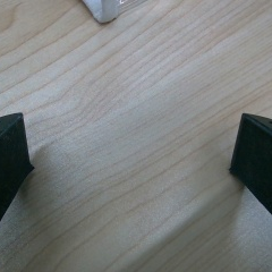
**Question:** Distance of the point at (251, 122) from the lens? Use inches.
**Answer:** ~3.2 in

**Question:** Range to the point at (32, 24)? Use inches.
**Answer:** ~4.9 in

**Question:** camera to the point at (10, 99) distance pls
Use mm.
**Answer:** ~107 mm

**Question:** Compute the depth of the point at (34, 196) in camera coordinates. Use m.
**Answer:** ~0.092 m

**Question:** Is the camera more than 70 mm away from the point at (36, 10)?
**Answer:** yes

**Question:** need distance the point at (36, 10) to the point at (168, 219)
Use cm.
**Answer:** ~12.5 cm

